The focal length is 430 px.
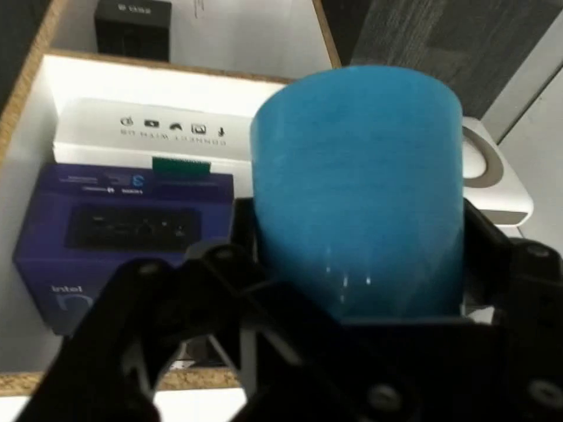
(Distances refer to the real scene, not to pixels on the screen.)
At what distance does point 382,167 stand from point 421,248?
24 mm

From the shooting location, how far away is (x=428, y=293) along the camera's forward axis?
11.7 centimetres

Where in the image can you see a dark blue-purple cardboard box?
[134,228]

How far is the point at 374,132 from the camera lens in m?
0.119

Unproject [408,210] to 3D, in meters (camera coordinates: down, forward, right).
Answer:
(0.000, 0.117, 0.034)

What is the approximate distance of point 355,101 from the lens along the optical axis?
0.120 metres

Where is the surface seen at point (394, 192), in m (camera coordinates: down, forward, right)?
(-0.005, 0.117, 0.031)

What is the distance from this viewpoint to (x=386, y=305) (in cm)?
11.4

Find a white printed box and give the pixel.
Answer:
(98, 132)

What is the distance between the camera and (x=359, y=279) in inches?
4.51

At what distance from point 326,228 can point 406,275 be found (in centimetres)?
2.5

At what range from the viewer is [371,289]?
11.4 cm

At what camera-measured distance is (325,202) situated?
118 mm

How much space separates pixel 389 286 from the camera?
0.114m

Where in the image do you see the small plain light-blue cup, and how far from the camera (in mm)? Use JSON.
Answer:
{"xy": [360, 152], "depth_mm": 118}
